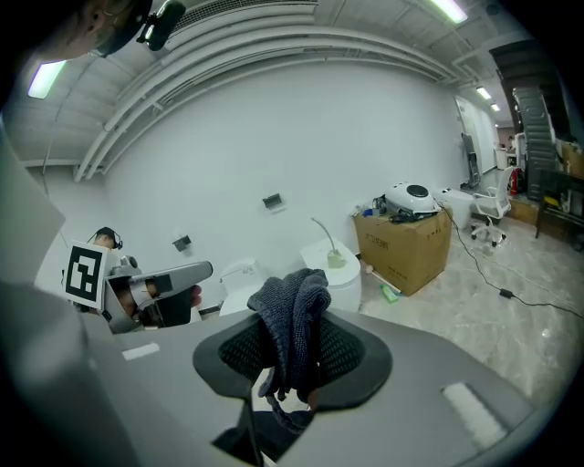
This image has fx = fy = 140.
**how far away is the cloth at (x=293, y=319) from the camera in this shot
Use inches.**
about 3.4 inches

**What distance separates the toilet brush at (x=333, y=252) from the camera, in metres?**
about 0.996 metres

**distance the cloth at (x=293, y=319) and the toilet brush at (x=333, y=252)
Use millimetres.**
about 961 millimetres

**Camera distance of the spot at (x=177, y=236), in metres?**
about 1.358 metres

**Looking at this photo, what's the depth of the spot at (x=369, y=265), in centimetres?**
about 145.3 centimetres

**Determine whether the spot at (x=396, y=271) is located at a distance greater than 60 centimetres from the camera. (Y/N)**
Y

